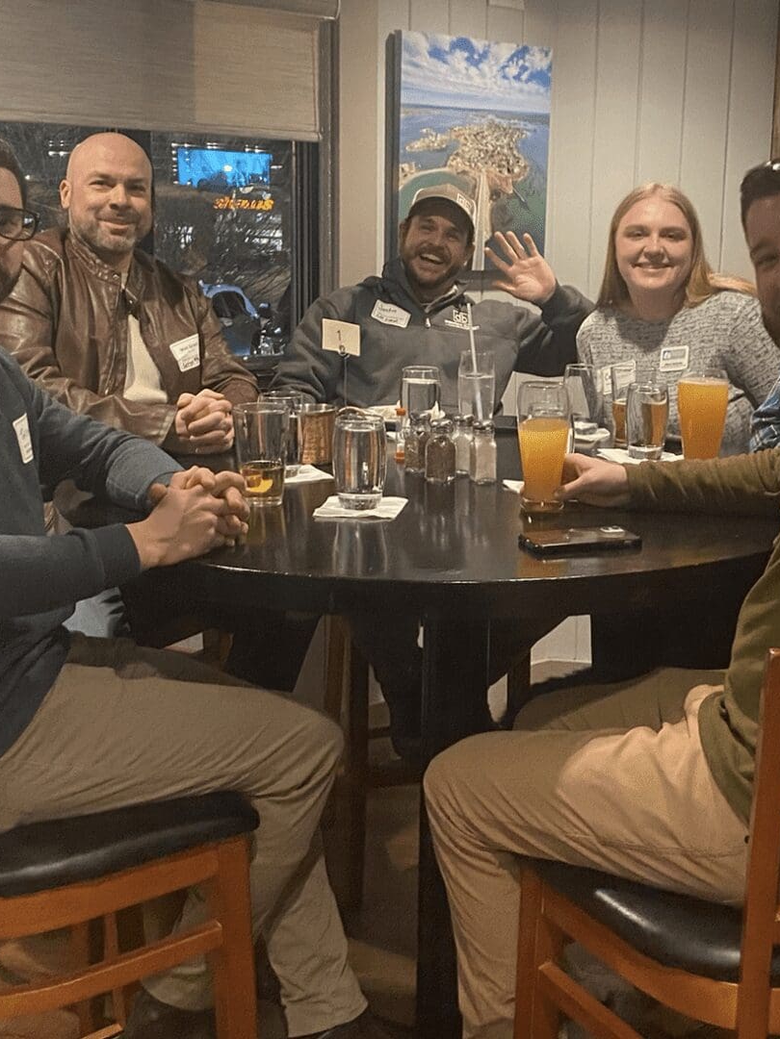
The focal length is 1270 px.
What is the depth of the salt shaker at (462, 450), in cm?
233.4
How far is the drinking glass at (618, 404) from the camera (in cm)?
255.5
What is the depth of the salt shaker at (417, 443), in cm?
235.0
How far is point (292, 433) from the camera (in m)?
2.37
